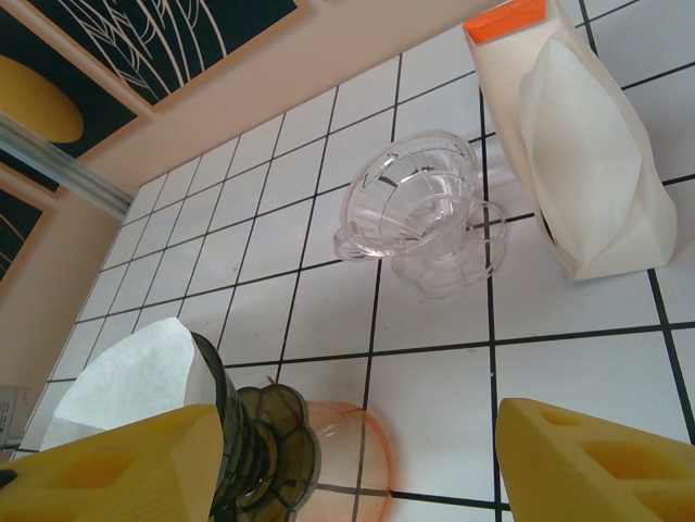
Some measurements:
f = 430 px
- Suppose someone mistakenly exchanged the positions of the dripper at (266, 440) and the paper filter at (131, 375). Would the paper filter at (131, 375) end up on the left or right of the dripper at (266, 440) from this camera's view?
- Right
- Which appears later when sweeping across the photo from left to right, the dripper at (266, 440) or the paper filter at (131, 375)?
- The dripper
